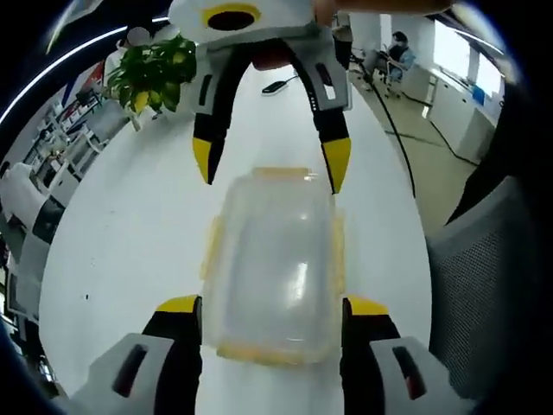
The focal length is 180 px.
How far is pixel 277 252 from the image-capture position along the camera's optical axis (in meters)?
0.22

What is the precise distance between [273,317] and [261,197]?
6.47 inches

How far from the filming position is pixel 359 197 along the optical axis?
246mm

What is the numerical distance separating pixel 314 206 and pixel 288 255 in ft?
0.26

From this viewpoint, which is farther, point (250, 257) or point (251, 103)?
point (251, 103)

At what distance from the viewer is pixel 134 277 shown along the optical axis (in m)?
0.22

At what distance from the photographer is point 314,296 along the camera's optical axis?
0.18 metres

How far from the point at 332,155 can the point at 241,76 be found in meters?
0.10

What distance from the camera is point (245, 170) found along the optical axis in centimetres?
30.2

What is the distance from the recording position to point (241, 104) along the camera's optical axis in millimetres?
469

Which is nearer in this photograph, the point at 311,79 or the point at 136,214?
the point at 311,79

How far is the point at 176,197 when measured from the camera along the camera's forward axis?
29.4 centimetres

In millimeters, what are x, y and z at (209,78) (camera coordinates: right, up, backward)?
(-49, 104, -106)

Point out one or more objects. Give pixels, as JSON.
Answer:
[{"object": "clear rectangular plastic container", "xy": [273, 264]}]

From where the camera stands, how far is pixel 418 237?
19.8 centimetres

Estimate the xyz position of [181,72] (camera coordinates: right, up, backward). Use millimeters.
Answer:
(-248, 379, -332)

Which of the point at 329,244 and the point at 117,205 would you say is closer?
the point at 329,244

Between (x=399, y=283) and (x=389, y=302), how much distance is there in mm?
28
